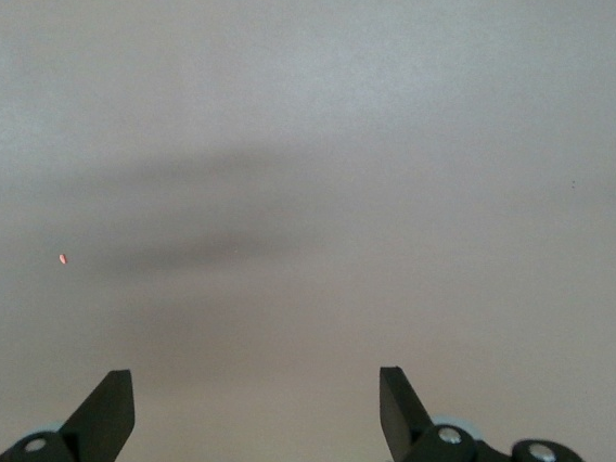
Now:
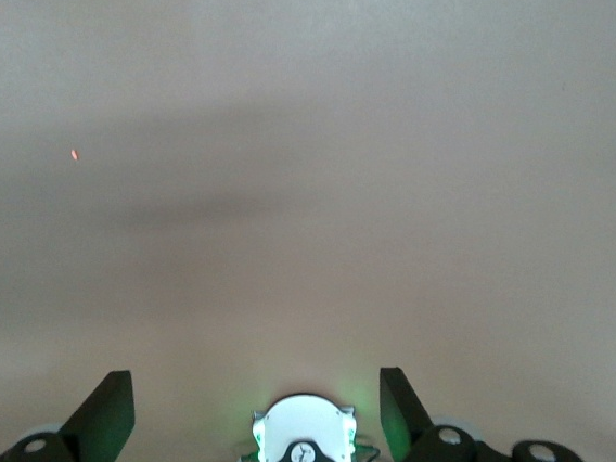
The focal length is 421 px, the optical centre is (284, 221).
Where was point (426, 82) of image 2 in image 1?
[427, 189]
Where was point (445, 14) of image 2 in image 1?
[442, 123]
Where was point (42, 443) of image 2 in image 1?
on the gripper
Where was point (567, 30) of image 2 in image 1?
[568, 137]
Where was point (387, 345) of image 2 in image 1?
hidden
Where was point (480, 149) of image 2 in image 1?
[488, 254]
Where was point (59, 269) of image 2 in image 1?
[38, 383]
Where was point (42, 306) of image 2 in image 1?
[18, 424]
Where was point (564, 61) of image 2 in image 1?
[568, 166]
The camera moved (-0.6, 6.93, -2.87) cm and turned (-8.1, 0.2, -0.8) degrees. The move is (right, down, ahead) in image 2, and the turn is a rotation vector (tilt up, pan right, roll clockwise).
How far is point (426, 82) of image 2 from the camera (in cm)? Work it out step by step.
Match in image 1: (427, 189)
Lens distortion: small
With the camera's turn undone = (427, 189) rotated by (8.1, -0.2, 0.8) degrees = (429, 130)
Parallax in y = 130 - 82 = 48 px
Pixels from centre = 130 - 221 = -91 px
Depth = (focal length · move down - pixels from centre · move ahead) / parallax = (421 · 6.93 - (-91) · (-2.87)) / 48 = (2917.53 - 261.17) / 48 = 2656.36 / 48 = 55.3 cm
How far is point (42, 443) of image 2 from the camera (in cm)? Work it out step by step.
Match in image 1: it moves with the camera, so can't triangulate
Depth by eye ≈ 10.3 cm
